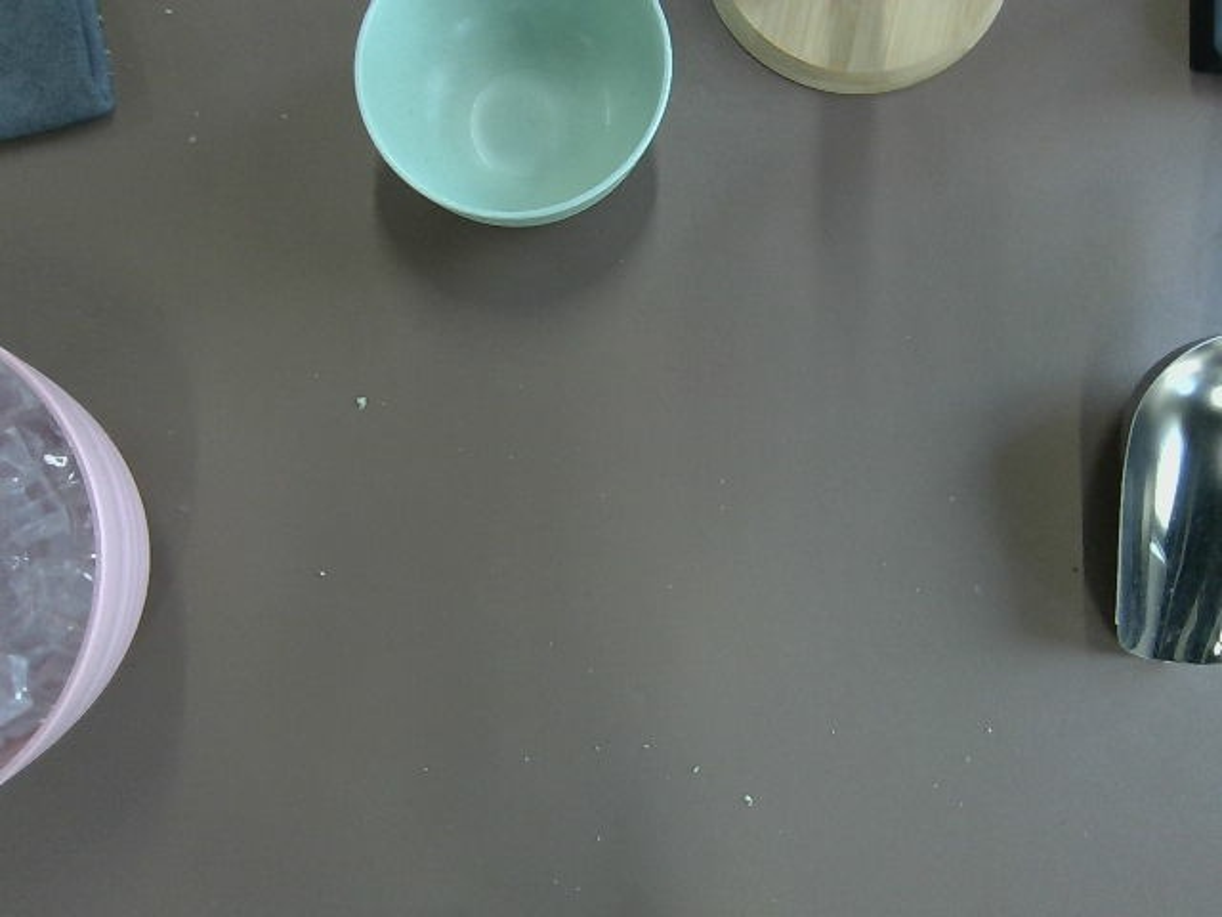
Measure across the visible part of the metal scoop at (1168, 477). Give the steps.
Real size: about 13.2 cm
Endpoints: (1168, 362), (1168, 660)
Size in the image = 660 - 362 = 298 px
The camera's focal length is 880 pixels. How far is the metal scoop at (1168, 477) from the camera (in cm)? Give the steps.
Distance from the camera = focal length * real size / size in the image = 880 * 13.2 / 298 = 39.0 cm
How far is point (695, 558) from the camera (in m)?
0.409
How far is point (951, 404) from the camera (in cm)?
41.2
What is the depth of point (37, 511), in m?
0.358
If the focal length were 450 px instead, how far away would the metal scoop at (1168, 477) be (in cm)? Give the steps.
Distance from the camera = focal length * real size / size in the image = 450 * 13.2 / 298 = 19.9 cm
